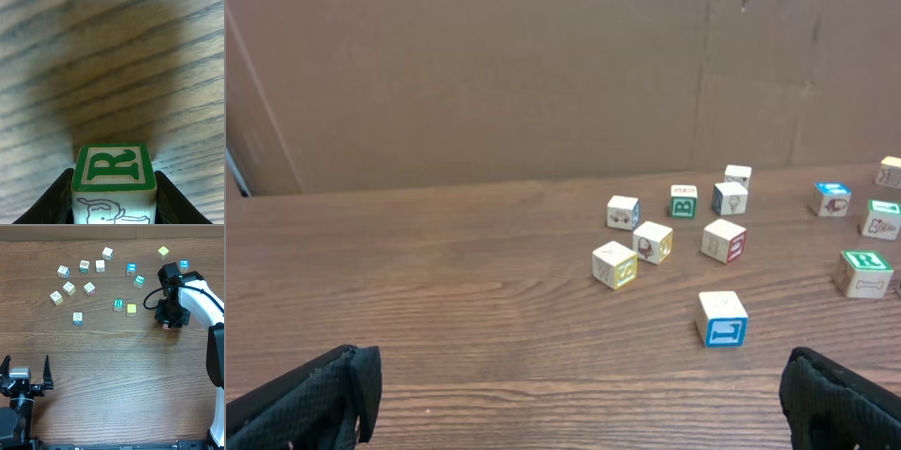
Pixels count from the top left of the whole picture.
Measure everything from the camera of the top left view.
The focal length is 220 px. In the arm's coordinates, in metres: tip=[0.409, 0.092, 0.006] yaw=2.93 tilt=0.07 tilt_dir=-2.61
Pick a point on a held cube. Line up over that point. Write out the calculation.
Held cube: at (111, 173)
Where the gripper would land: (119, 181)
Offset right in the picture ≈ -0.003 m
Offset up in the picture ≈ 0.014 m
Picture right, in the arm's axes = (cos(yaw), sin(yaw)) = (cos(2.93), sin(2.93)) = (-0.978, 0.210)
Picture up, in the arm's axes = (-sin(yaw), cos(yaw)) = (-0.210, -0.978)
Move = offset right · picture right + offset up · picture up = -0.003 · (-0.978, 0.210) + 0.014 · (-0.210, -0.978) = (0.000, -0.014) m
Goal = tip + move = (0.409, 0.092) + (0.000, -0.014) = (0.409, 0.078) m
Distance to move = √(0.000² + (-0.014)²) = 0.014 m
Lined up before the move (within 0.02 m)? 0.014 < 0.02, so yes
